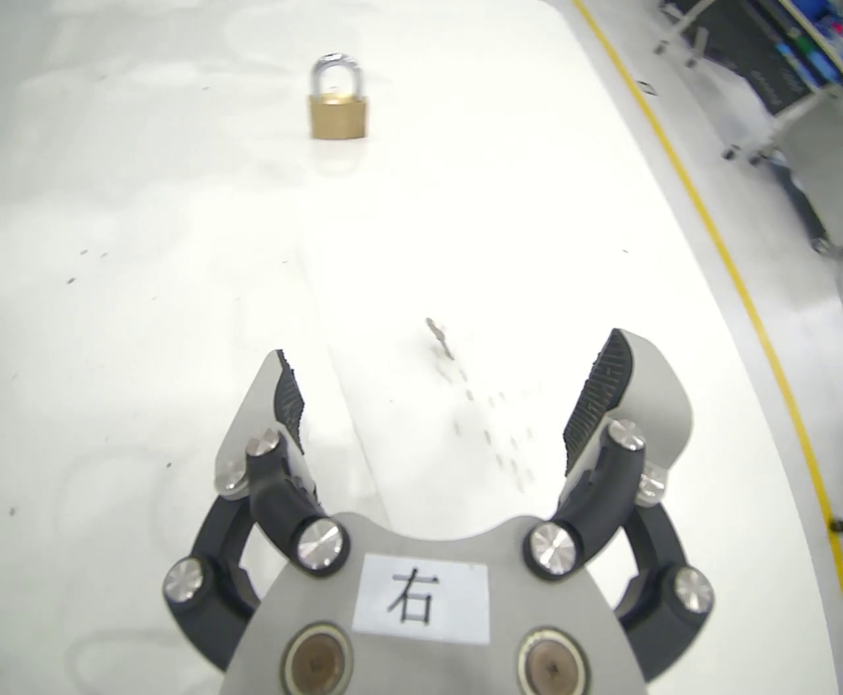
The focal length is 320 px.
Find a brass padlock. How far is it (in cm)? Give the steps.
Pixel: (338, 116)
Opposite edges: (309, 96), (363, 96)
Size in the image = 363 − 309 = 54 px
Real size ≈ 4.2 cm
Depth = focal length × real size / size in the image = 320 × 4.2 / 54 = 24.9 cm
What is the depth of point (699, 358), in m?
0.28
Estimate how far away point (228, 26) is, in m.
0.28
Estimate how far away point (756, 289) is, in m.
1.52
